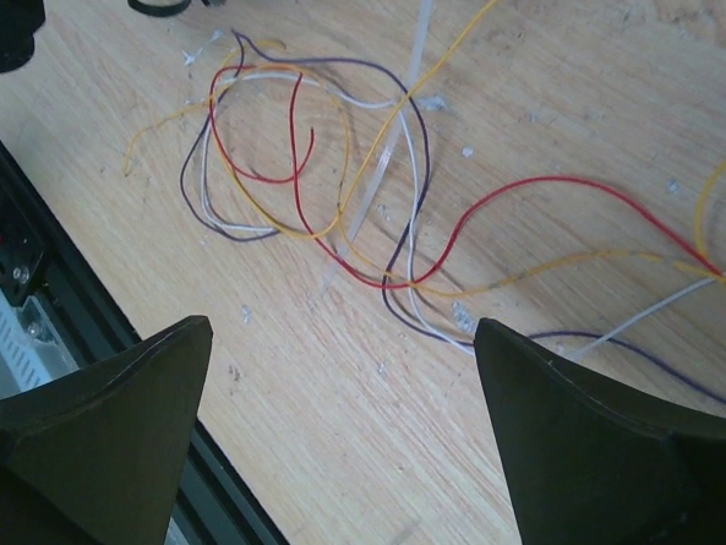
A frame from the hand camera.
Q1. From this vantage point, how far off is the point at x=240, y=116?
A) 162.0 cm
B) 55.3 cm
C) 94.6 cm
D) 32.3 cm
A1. D)

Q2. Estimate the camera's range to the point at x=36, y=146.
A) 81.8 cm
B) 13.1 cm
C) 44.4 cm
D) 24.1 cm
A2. C)

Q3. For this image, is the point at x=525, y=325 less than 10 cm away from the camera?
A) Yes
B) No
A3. B)

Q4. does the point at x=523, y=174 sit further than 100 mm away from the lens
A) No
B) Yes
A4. B)

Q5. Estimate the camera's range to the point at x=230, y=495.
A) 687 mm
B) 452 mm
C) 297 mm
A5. C)

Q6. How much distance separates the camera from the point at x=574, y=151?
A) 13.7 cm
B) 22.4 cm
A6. B)

